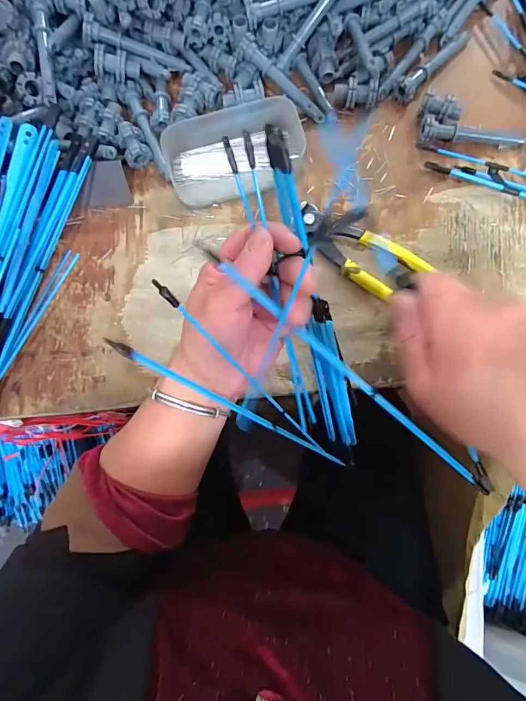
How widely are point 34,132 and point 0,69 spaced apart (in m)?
0.100

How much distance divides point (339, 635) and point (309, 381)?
18.0 centimetres

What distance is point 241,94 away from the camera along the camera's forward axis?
36.8cm

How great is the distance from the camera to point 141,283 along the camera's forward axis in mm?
369

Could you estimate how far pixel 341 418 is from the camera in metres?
0.353

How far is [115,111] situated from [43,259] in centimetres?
15.1

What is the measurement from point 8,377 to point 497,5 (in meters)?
0.582

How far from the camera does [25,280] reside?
13.51 inches

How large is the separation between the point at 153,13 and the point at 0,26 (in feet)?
0.432

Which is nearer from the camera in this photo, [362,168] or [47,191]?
[47,191]

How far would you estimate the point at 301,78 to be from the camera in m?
0.386

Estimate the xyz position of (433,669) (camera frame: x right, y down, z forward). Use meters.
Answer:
(0.089, 0.166, 0.213)

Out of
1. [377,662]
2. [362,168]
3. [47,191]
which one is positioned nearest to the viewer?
[377,662]

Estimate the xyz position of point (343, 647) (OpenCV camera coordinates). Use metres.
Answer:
(0.043, 0.160, 0.219)

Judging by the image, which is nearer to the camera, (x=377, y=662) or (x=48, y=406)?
(x=377, y=662)

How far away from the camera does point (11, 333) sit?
34.5 cm

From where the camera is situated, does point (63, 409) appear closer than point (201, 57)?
Yes

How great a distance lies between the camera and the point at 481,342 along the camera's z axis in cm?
19.5

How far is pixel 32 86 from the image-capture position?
0.364 metres

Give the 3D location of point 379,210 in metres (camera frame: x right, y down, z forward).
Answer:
(0.105, -0.126, 0.367)

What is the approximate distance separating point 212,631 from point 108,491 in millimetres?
112

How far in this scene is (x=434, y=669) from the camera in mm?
213

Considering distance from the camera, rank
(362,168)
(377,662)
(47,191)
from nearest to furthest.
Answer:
(377,662) < (47,191) < (362,168)
